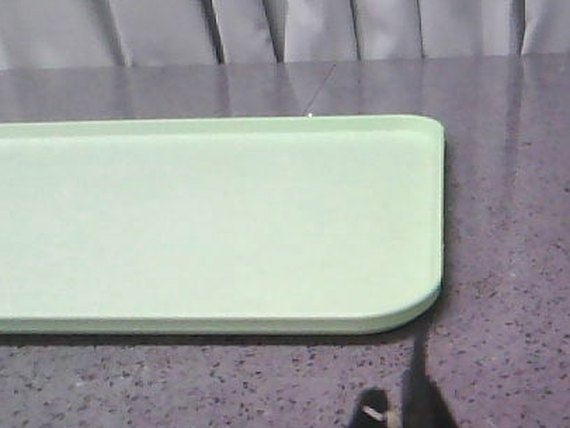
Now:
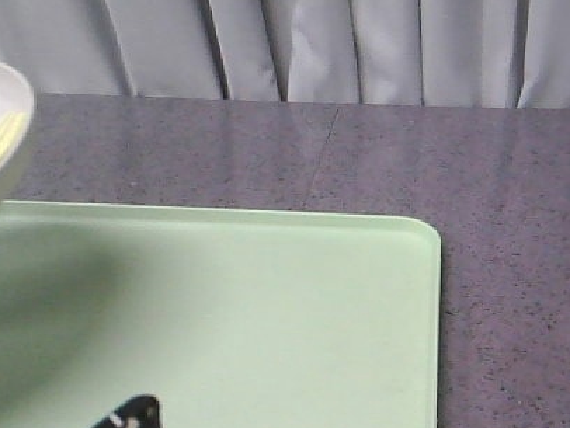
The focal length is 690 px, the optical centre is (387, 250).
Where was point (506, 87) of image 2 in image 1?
[508, 29]
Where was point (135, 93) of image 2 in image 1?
[129, 63]
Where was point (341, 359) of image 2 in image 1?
[336, 219]
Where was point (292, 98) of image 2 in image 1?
[289, 59]
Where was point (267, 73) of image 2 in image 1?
[262, 33]
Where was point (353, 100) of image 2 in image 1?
[351, 56]
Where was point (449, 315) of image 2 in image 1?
[456, 187]
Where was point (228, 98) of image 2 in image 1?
[223, 63]
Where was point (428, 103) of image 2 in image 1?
[429, 54]
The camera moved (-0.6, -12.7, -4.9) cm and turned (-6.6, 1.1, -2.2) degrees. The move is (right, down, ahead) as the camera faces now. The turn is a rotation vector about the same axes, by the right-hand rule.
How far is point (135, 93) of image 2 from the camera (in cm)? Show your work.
Match in image 1: (129, 63)
Lens distortion: small
With the camera's turn undone = (129, 63) rotated by (6.6, -1.1, 2.2) degrees = (112, -38)
Disparity in y = -38 - 93 = -131 px
Pixels from centre = -38 - 250 = -288 px
Depth = (focal length × move down - pixels from centre × move ahead) / disparity = (690 × (-12.7) - (-288) × (-4.9)) / (-131) = (-8763 - 1411.2) / (-131) = -10174.2 / (-131) = 77.7 cm
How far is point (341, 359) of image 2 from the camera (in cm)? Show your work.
Match in image 1: (336, 219)
Lens distortion: small
With the camera's turn undone = (336, 219) rotated by (6.6, -1.1, 2.2) degrees = (325, 136)
Disparity in y = 136 - 359 = -223 px
Pixels from centre = 136 - 250 = -114 px
Depth = (focal length × move down - pixels from centre × move ahead) / disparity = (690 × (-12.7) - (-114) × (-4.9)) / (-223) = (-8763 - 558.6) / (-223) = -9321.6 / (-223) = 41.8 cm
